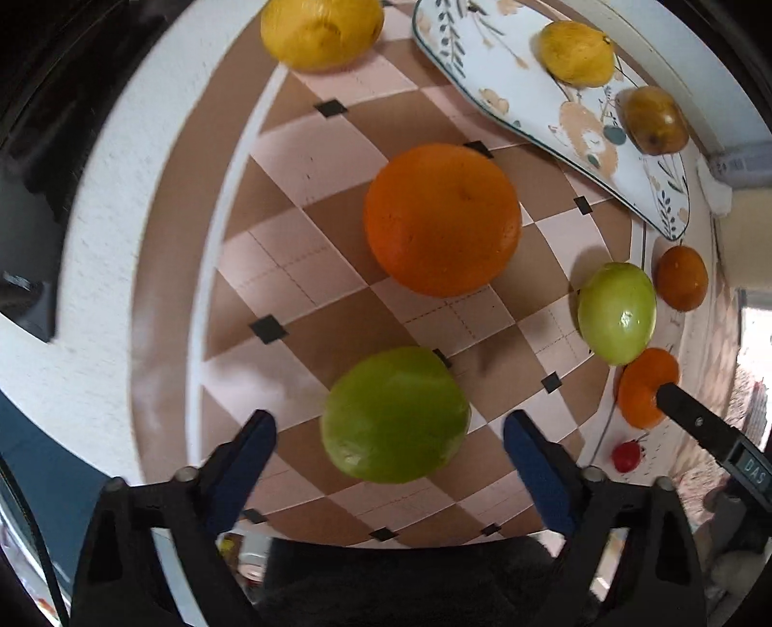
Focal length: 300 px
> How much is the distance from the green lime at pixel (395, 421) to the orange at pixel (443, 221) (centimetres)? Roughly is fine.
7 cm
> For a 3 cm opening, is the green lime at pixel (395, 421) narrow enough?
no
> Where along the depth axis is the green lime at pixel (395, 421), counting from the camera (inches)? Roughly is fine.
4 in
